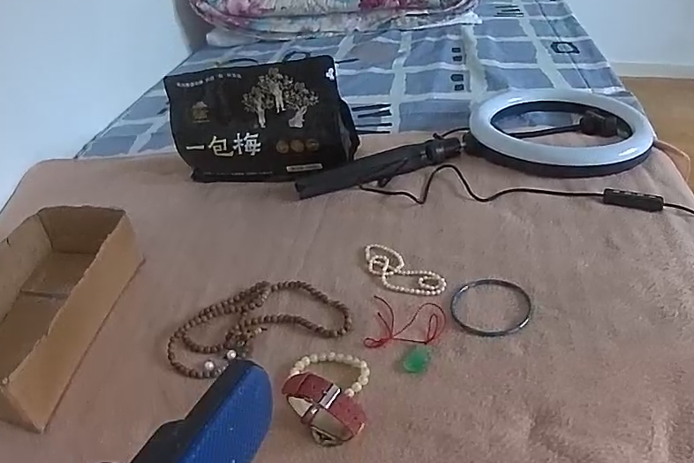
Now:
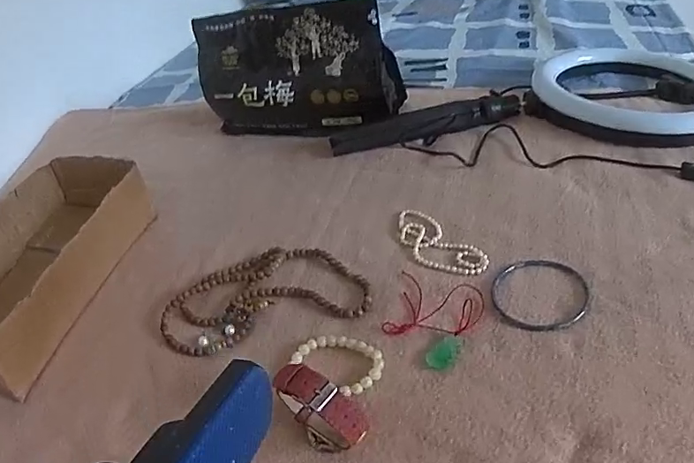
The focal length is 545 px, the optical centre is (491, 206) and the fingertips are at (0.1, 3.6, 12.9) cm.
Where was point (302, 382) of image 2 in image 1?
[311, 386]
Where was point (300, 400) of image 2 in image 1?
[310, 401]
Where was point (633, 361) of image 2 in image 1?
[571, 355]
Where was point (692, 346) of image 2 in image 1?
[619, 341]
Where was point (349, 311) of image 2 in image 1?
[333, 331]
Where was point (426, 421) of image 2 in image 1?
[409, 414]
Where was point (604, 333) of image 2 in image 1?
[545, 335]
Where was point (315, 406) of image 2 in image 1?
[324, 404]
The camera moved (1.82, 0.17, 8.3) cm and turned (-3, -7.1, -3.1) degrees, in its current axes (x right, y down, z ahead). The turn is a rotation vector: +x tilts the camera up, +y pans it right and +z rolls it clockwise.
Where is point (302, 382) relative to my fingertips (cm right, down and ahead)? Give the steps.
In image 1: (311, 386)
Lens distortion: large, but it has little effect on this depth
Without the rotation = (311, 386) rotated by (3, 7.1, 3.1) degrees = (377, 342)
Shift in x = 377 - 302 = 75 px
Pixels from centre = 377 - 491 = -114 px
Depth = (focal length × move right - pixels from centre × move ahead) / shift = (545 × 1.82 - (-114) × 8.3) / 75 = (991.9 - (-946.2)) / 75 = 1938.1 / 75 = 25.8 cm
Right of the camera ≈ -9.8 cm
Down from the camera ≈ 9.1 cm
Offset = (right, down, depth) - fingertips = (-9.8, 9.1, 25.8) - (0.1, 3.6, 12.9) = (-9.9, 5.5, 12.9) cm
Between the fingers? no
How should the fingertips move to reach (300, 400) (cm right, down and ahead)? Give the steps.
In image 1: (310, 401)
Lens distortion: large, but it has little effect on this depth
Without the rotation = (310, 401) rotated by (3, 7.1, 3.1) degrees = (376, 356)
Shift in x = 376 - 300 = 76 px
Pixels from centre = 376 - 491 = -115 px
Depth = (focal length × move right - pixels from centre × move ahead) / shift = (545 × 1.82 - (-115) × 8.3) / 76 = (991.9 - (-954.5)) / 76 = 1946.4 / 76 = 25.6 cm
Right of the camera ≈ -9.9 cm
Down from the camera ≈ 10.1 cm
Offset = (right, down, depth) - fingertips = (-9.9, 10.1, 25.6) - (0.1, 3.6, 12.9) = (-10.0, 6.5, 12.7) cm
Between the fingers? no
